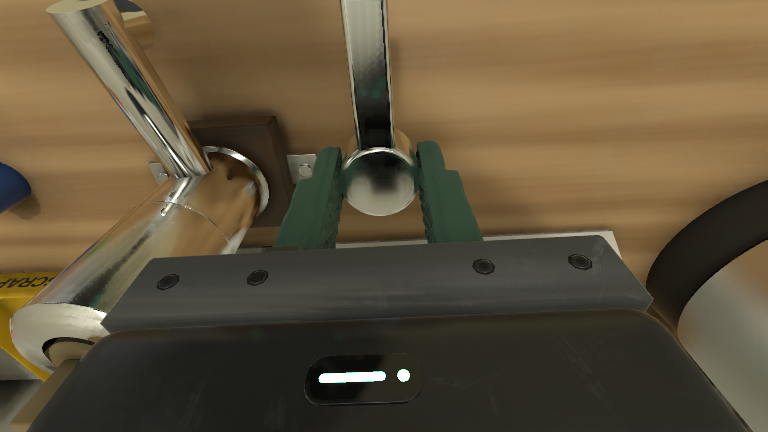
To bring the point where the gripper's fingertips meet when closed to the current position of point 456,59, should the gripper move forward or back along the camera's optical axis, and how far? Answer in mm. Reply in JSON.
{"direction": "forward", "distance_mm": 38}

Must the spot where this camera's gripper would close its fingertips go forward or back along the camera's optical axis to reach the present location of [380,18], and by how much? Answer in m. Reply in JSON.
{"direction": "back", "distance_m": 0.053}

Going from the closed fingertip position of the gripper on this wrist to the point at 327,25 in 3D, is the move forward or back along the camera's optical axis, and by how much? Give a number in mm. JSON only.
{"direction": "forward", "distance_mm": 28}

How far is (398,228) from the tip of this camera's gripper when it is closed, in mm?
120

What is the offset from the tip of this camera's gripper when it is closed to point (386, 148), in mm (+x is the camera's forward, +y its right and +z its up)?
(-27, 3, 1)

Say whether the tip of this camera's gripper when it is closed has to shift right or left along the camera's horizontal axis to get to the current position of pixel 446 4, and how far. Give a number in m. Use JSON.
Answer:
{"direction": "right", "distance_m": 0.037}

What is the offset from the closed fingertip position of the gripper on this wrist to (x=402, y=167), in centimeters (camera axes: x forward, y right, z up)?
(-2.3, 1.0, -0.6)

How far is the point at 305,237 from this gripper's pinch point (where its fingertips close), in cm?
7.1

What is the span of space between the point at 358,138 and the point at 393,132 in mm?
14

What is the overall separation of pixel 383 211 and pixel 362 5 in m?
0.08

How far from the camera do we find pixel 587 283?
6.6cm

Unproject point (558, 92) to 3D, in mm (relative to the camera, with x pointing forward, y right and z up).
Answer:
(211, 113, 80)

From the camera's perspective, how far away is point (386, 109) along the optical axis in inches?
4.96

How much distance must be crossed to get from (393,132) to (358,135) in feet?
0.05

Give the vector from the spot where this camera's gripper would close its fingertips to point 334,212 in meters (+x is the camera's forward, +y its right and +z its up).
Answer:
(-0.033, -0.017, -0.025)

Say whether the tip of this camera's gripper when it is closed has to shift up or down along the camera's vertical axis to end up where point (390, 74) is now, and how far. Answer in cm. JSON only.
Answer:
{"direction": "up", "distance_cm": 2.5}

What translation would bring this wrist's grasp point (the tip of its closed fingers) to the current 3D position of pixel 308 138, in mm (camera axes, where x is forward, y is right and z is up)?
(68, -51, 28)

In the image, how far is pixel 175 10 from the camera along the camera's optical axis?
0.19 metres

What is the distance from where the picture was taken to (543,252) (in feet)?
0.24

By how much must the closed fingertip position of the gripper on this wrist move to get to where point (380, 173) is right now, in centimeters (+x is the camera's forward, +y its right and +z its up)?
(-2.1, 0.1, -0.8)
